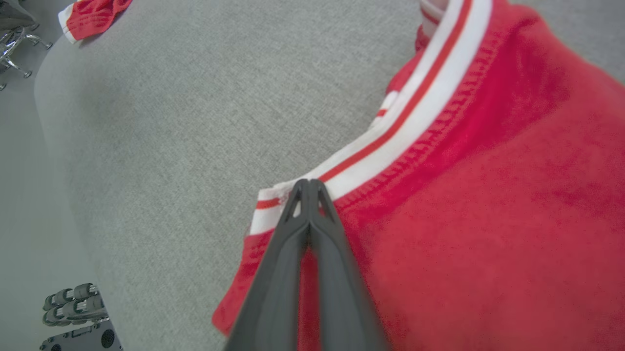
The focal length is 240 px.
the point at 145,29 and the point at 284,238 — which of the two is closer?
the point at 284,238

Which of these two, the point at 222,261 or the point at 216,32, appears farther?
the point at 216,32

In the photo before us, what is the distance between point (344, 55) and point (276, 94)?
1.87 inches

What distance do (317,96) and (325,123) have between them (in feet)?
0.062

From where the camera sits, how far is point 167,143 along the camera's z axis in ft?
0.511

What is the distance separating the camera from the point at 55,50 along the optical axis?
26.4 cm

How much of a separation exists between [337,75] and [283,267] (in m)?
0.113

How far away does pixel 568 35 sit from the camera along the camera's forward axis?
11.9 centimetres

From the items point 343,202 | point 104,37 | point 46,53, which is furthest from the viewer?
point 46,53

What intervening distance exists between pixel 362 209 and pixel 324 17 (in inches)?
5.46

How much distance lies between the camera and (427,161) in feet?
0.287

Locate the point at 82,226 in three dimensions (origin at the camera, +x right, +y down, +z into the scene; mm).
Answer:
(-158, 38, 159)

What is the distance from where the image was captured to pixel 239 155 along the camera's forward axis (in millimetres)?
136

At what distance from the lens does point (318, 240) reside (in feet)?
0.241

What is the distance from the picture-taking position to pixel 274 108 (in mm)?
141

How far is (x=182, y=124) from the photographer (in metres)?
0.157

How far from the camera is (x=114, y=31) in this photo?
9.21 inches

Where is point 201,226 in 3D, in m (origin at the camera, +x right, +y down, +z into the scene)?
(-0.059, 0.029, 0.128)

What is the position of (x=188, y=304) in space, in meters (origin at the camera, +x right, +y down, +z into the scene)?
(-0.061, 0.066, 0.116)

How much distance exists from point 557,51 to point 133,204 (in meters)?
0.217

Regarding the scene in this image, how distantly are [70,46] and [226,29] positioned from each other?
0.222 metres

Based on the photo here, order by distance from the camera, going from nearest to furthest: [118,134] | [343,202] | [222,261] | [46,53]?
1. [343,202]
2. [222,261]
3. [118,134]
4. [46,53]

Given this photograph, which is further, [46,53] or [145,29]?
[46,53]
